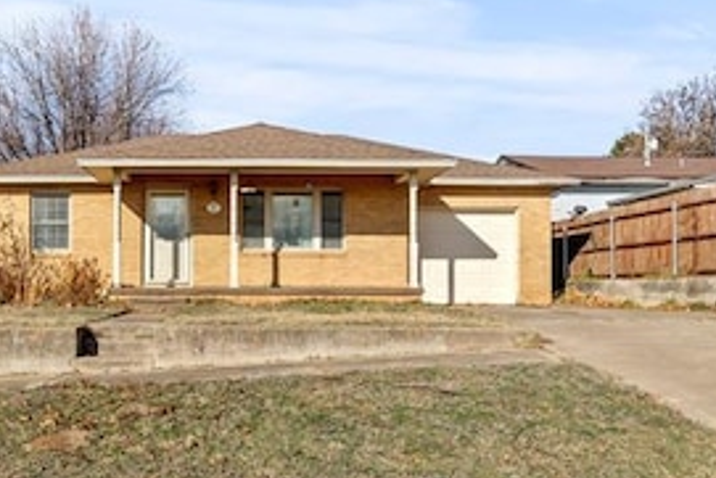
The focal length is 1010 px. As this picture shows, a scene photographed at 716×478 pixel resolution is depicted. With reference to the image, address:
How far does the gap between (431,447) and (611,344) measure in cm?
597

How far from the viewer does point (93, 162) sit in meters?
18.5

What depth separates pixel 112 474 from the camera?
665 cm

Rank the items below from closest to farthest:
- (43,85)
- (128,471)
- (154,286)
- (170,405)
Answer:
1. (128,471)
2. (170,405)
3. (154,286)
4. (43,85)

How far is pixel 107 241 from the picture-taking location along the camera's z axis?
66.0ft

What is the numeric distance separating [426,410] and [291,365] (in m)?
2.84

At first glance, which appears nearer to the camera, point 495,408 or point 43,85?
point 495,408

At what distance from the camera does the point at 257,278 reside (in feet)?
65.7

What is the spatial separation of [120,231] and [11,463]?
1295 cm

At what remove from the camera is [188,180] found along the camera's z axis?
20.1 m

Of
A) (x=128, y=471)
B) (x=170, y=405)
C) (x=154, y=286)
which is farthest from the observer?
(x=154, y=286)

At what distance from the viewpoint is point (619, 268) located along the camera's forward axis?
2526 cm

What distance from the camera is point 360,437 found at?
7.68 meters

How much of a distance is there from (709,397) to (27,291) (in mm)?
11818

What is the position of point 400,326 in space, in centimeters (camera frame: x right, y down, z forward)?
(48, 105, 1225)

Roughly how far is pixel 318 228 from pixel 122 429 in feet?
42.0

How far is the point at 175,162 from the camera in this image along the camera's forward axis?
18584 millimetres

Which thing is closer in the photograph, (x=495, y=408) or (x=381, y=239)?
(x=495, y=408)

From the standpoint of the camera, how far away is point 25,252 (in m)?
18.5

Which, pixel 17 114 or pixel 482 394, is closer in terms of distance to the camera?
pixel 482 394

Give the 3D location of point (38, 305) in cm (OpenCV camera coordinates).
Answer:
(-548, 113, 1681)

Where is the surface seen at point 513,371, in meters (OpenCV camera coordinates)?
(1.55, 1.34, 10.42)

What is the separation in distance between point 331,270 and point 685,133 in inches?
1557
